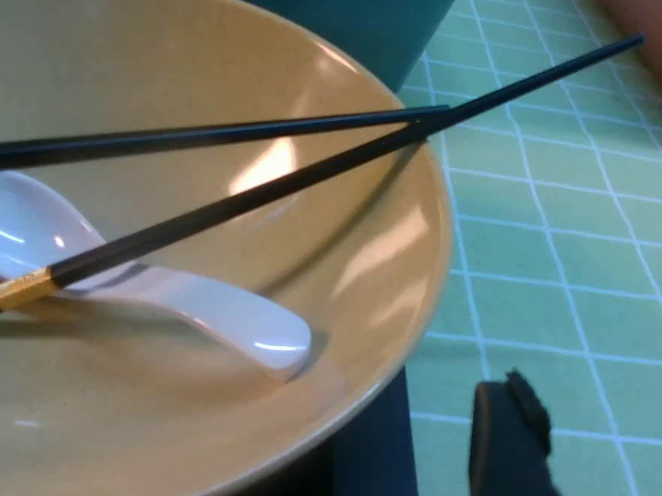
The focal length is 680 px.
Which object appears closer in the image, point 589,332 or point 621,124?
point 589,332

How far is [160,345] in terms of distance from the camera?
228mm

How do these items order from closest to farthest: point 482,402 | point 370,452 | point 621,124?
point 482,402, point 370,452, point 621,124

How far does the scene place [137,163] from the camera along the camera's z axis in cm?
26.9

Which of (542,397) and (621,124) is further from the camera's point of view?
(621,124)

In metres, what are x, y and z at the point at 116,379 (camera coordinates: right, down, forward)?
(-0.068, 0.042, 0.217)

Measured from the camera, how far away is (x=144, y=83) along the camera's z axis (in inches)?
10.66

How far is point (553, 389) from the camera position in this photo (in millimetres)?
259

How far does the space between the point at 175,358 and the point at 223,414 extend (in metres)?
0.030

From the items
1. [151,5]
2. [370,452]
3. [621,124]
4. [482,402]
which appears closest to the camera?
[482,402]

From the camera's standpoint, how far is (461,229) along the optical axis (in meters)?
0.321

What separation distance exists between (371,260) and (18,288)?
0.110 metres

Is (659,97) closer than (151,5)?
No

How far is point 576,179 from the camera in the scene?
0.369 m

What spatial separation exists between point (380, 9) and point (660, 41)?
10.06 inches

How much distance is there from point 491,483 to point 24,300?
171 millimetres

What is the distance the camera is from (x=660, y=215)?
359 millimetres

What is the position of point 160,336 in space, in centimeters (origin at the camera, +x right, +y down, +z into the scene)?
(-5.7, 3.0, 23.0)

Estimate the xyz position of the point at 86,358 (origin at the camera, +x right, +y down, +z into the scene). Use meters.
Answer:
(-0.078, 0.035, 0.220)

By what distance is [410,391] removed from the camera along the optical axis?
24.5 cm

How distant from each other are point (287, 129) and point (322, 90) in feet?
0.177

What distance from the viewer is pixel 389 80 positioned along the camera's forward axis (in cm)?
37.9

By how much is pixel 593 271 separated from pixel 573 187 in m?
0.065
